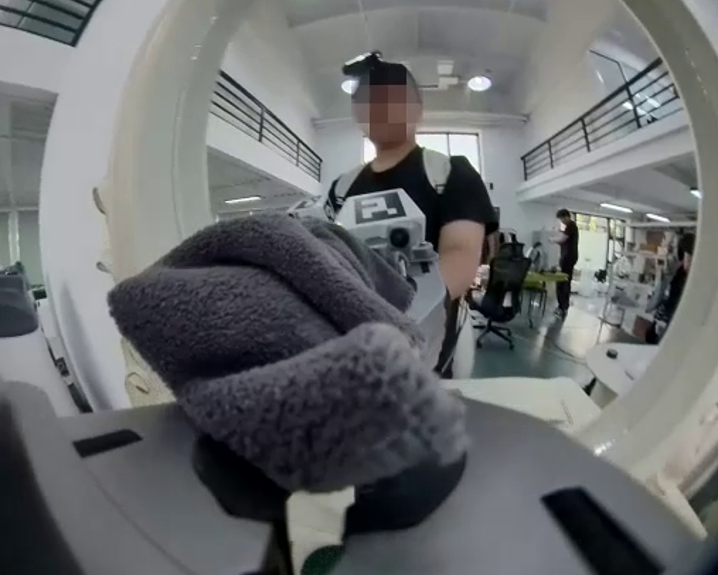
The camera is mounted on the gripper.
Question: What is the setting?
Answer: A large indoor workspace with railed balconies

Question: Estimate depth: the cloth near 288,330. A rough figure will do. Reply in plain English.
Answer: Seen from the camera, the cloth near 288,330 lies at a depth of 64 mm.

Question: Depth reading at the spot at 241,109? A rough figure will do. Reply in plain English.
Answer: Judging by eye, the spot at 241,109 is 2572 mm from the camera.

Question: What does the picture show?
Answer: A fluffy grey cloth is close to the camera, and a person in a black T-shirt stands behind it, seen through a round opening in a large room.

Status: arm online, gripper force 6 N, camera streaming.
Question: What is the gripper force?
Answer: The gripper force is 6 N.

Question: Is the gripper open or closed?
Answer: I can't tell whether the gripper is open or closed, because a fluffy grey cloth covers where its jaws would be.

